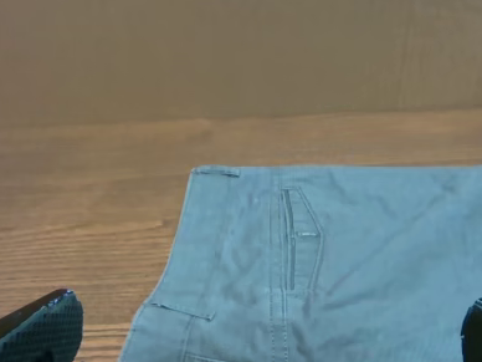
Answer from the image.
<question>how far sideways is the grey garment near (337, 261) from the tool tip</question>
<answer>About 0.047 meters to the right.</answer>
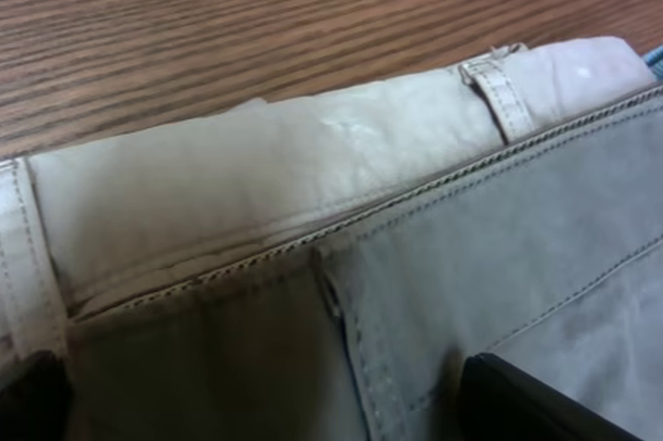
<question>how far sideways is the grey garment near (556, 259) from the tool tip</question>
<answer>About 0.072 meters to the right.</answer>
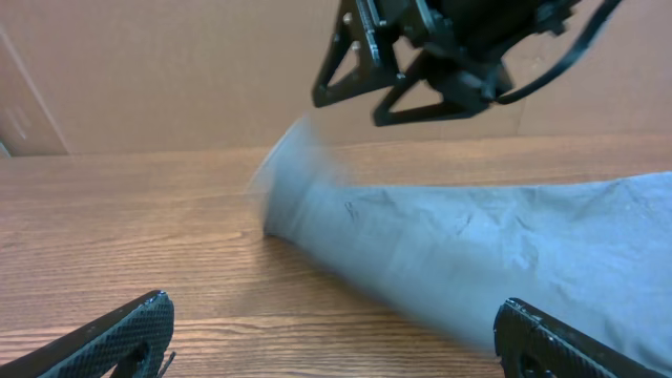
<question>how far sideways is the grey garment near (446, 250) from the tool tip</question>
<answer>About 0.105 meters to the right.</answer>
